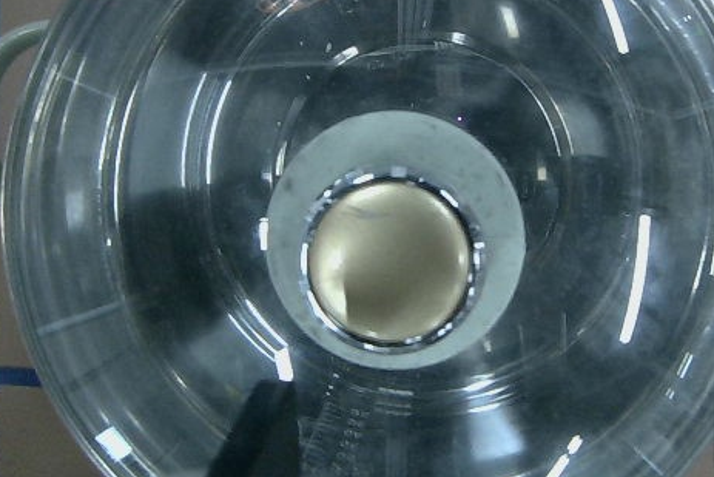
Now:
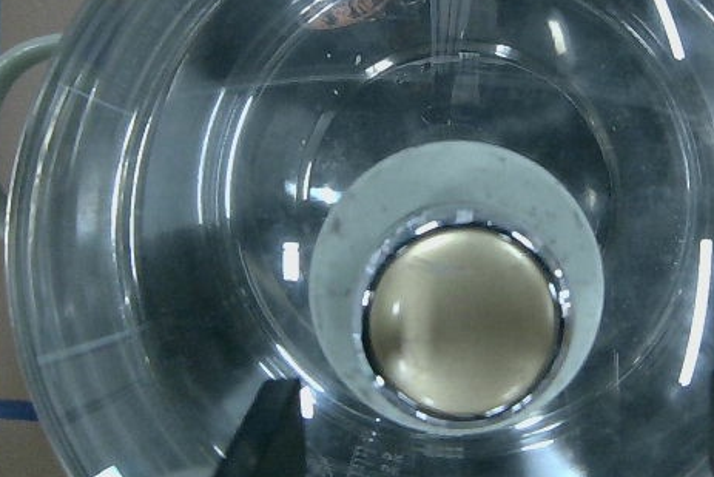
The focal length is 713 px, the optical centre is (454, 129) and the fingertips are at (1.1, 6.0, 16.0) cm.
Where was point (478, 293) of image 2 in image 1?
[402, 237]
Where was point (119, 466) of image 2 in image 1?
[118, 428]
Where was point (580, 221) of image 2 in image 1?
[503, 182]
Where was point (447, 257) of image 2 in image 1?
[377, 205]
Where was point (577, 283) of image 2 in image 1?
[500, 236]
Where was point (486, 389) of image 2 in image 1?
[411, 319]
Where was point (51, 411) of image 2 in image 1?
[53, 378]
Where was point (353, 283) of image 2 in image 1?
[299, 232]
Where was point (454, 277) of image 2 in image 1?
[381, 222]
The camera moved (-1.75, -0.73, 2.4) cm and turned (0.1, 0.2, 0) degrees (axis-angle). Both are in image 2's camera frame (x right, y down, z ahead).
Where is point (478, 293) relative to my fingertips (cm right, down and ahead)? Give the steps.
In image 1: (402, 237)
Lens distortion: small
Without the rotation = (402, 237) rotated by (-0.1, -0.2, 0) degrees = (399, 238)
Shift in x = 399 − 478 = -79 px
Pixels from centre = 399 − 454 = -55 px
Depth = (focal length × move right − pixels from centre × move ahead) ÷ shift = (713 × (-1.75) − (-55) × 2.4) ÷ (-79) = (-1247.75 − (-132)) ÷ (-79) = -1115.75 ÷ (-79) = 14.1 cm
Right of the camera = (x − centre x) × depth ÷ focal length = (478 − 454) × 14.1 ÷ 713 = 0.5 cm
Down from the camera = (y − centre y) × depth ÷ focal length = (293 − 129) × 14.1 ÷ 713 = 3.2 cm
Offset = (right, down, depth) − fingertips = (0.5, 3.2, 14.1) − (1.1, 6.0, 16.0) = (-0.6, -2.8, -1.9) cm
Would closing now pinch that exact spot? no
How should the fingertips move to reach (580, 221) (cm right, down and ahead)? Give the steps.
In image 1: (503, 182)
Lens distortion: small
Without the rotation = (503, 182) rotated by (-0.1, -0.2, 0) degrees = (501, 183)
Shift in x = 501 − 580 = -79 px
Pixels from centre = 501 − 454 = 47 px
Depth = (focal length × move right − pixels from centre × move ahead) ÷ shift = (713 × (-1.75) − 47 × 2.4) ÷ (-79) = (-1247.75 − 112.8) ÷ (-79) = -1360.55 ÷ (-79) = 17.2 cm
Right of the camera = (x − centre x) × depth ÷ focal length = (580 − 454) × 17.2 ÷ 713 = 3.0 cm
Down from the camera = (y − centre y) × depth ÷ focal length = (221 − 129) × 17.2 ÷ 713 = 2.2 cm
Offset = (right, down, depth) − fingertips = (3.0, 2.2, 17.2) − (1.1, 6.0, 16.0) = (1.9, -3.8, 1.2) cm
Would closing now pinch that exact spot? no
